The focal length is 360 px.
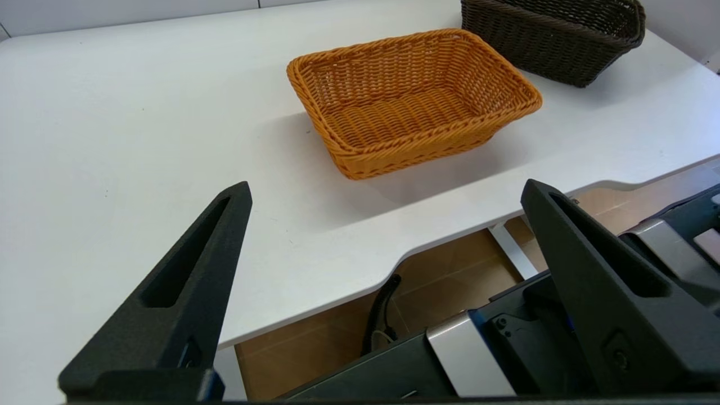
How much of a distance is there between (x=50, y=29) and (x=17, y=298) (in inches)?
18.03

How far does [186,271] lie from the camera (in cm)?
8.7

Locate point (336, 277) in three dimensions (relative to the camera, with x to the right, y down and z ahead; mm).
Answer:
(-31, 75, 391)

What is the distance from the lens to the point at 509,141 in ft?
1.797

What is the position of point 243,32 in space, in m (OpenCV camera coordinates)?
(-0.210, -0.303, 0.625)

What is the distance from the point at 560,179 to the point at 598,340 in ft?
1.608

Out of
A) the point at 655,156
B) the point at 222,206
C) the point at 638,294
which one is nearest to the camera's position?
the point at 638,294

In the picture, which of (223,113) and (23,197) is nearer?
(23,197)

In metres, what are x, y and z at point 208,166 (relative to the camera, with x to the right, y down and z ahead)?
(-0.197, -0.051, 0.455)

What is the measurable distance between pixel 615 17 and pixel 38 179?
3.060 ft

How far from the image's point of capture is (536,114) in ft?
1.945

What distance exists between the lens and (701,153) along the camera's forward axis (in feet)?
1.915

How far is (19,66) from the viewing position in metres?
0.516

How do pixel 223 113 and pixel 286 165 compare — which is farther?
pixel 223 113

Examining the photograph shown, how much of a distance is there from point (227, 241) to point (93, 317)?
13.53 inches

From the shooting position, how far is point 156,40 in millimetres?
583

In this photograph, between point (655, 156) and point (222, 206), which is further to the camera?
point (655, 156)

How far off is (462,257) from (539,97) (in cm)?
79.0

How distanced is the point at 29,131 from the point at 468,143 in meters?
0.562

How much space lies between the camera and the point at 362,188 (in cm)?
46.4

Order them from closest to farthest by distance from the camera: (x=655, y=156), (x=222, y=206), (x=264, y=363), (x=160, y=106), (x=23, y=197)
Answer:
(x=222, y=206), (x=23, y=197), (x=160, y=106), (x=655, y=156), (x=264, y=363)

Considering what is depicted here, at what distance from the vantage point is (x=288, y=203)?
0.438 m

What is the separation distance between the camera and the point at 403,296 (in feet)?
3.554
